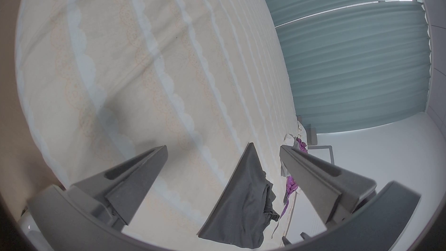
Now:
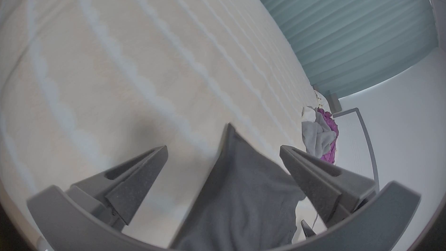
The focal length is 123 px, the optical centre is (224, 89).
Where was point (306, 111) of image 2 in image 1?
[287, 138]
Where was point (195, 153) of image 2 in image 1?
[236, 149]
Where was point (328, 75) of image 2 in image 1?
[313, 111]
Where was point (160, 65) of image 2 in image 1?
[229, 97]
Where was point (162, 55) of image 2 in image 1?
[230, 91]
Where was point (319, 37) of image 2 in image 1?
[315, 77]
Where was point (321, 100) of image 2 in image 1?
[301, 131]
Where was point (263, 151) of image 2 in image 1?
[259, 156]
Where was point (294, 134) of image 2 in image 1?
[276, 152]
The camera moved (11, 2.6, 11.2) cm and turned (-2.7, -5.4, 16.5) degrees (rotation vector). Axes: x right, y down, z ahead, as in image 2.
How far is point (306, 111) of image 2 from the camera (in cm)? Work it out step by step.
In image 1: (287, 138)
Lens distortion: too large to triangulate
Depth by eye ≈ 46.1 cm
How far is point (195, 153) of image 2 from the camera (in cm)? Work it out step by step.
In image 1: (236, 149)
Lens distortion: too large to triangulate
Depth by eye ≈ 12.4 cm
